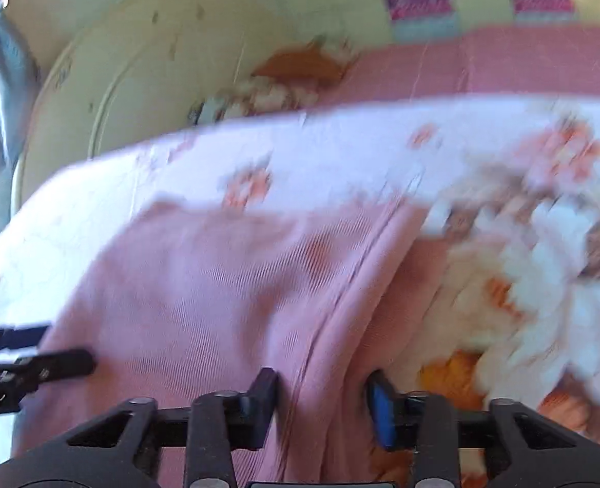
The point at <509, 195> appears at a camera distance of 219 mm.
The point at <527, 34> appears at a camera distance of 1196 mm.
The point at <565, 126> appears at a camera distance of 249 mm.
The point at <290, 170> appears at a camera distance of 342 mm.
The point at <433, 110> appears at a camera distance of 333 mm.
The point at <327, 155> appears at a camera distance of 336 mm.
